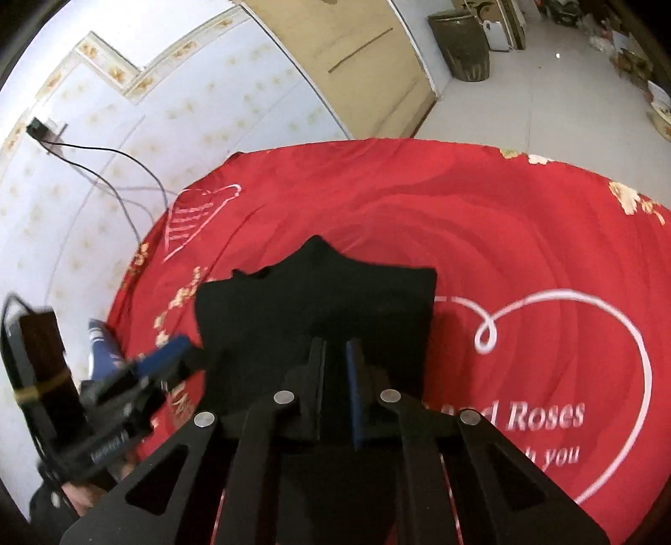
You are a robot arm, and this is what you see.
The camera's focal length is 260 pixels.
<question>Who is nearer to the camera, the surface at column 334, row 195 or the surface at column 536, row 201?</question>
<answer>Of the surface at column 334, row 195 and the surface at column 536, row 201, the one in front from the camera's view is the surface at column 536, row 201.</answer>
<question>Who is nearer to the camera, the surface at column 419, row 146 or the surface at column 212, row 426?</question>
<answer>Of the surface at column 419, row 146 and the surface at column 212, row 426, the one in front from the camera's view is the surface at column 212, row 426.</answer>
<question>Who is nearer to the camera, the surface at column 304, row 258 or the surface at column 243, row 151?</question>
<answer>Of the surface at column 304, row 258 and the surface at column 243, row 151, the one in front from the camera's view is the surface at column 304, row 258.</answer>
